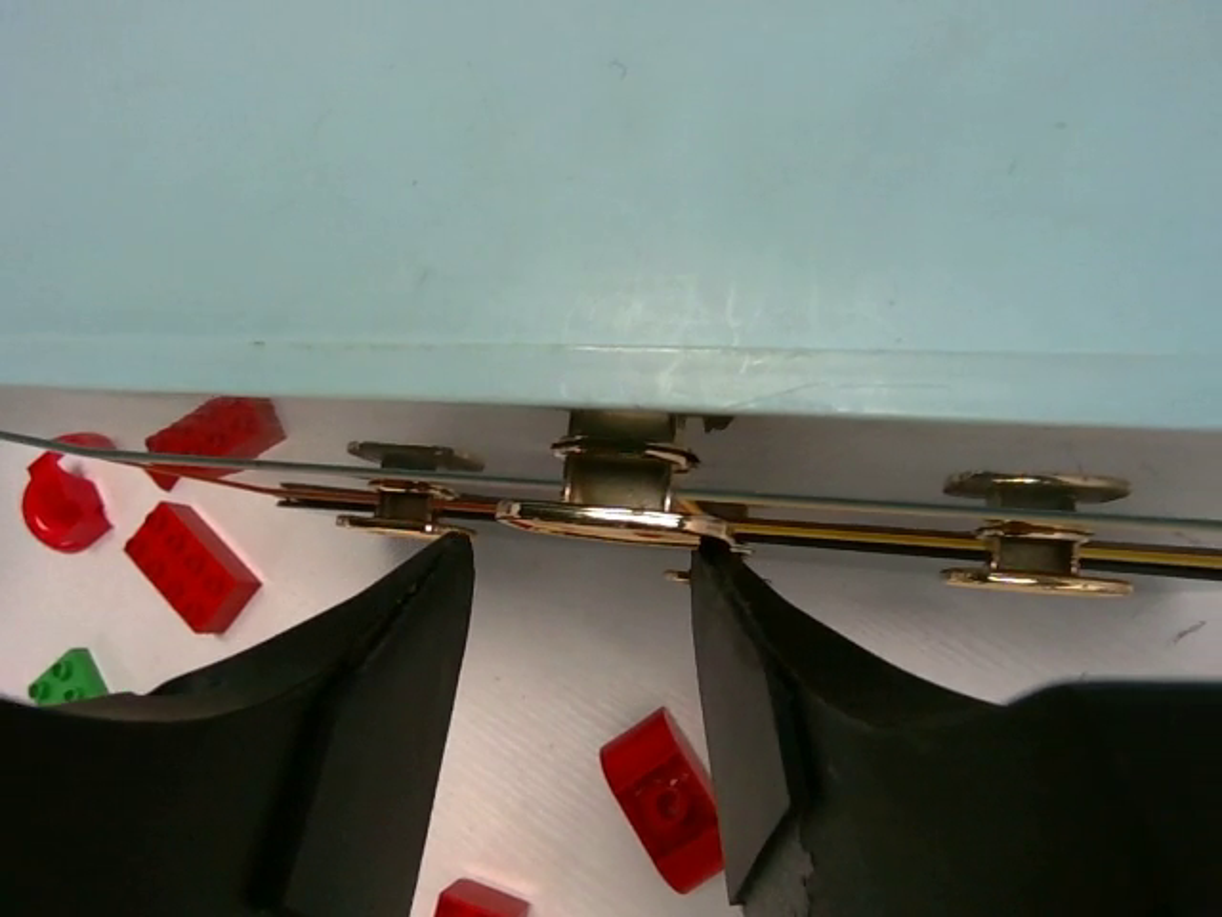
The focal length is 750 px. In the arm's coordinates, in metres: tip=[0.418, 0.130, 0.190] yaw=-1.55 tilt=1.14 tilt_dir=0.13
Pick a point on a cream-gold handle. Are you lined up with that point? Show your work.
Cream-gold handle: at (615, 518)
Going straight down, the gripper lands at: (579, 552)
Error right in the image: about 0.015 m
Error up in the image: about 0.000 m
Image right, in the arm's axes = (cos(yaw), sin(yaw)) = (cos(-1.55), sin(-1.55)) = (0.021, -1.000)
Image up, in the arm's axes = (-sin(yaw), cos(yaw)) = (1.000, 0.021)
Move = error right * image right + error up * image up = 0.015 * (0.021, -1.000) + 0.000 * (1.000, 0.021) = (0.000, -0.015) m
New position = tip + move = (0.418, 0.130) + (0.000, -0.015) = (0.418, 0.115) m
Distance to move = sqrt(0.000^2 + (-0.015)^2) = 0.015 m
Lined up (within 0.02 m)? 0.015 < 0.02, so yes
